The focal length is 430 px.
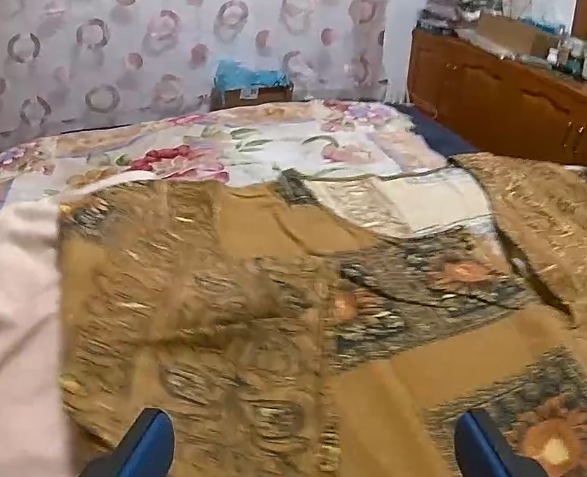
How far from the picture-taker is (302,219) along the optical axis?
313 millimetres

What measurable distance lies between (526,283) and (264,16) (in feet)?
6.182

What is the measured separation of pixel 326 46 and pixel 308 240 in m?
1.895

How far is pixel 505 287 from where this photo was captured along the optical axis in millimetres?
253

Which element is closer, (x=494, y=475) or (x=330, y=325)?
(x=494, y=475)

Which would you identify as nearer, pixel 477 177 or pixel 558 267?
pixel 558 267

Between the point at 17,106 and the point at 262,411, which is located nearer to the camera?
the point at 262,411

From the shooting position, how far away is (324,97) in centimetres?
204.3

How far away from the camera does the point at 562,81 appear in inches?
51.17

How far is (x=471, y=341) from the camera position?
22.2 cm

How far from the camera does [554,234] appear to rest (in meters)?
0.307

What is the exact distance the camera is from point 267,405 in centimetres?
18.1

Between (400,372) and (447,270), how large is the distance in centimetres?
9.2

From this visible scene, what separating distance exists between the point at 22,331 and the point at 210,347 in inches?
3.87

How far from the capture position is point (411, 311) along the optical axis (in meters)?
0.242

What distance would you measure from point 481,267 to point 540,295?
0.045m

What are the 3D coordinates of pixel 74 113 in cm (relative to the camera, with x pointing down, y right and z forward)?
(-59.7, -98.2, 174.1)

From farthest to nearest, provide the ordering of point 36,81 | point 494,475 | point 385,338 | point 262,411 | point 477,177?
point 36,81
point 477,177
point 385,338
point 262,411
point 494,475

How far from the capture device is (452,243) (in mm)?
294

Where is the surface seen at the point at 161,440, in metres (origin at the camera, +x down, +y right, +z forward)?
(0.049, -0.034, 0.096)

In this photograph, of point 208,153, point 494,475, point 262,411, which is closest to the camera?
point 494,475

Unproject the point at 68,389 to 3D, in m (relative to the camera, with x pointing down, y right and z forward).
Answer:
(0.051, -0.082, 0.135)

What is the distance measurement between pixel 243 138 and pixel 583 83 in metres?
1.323
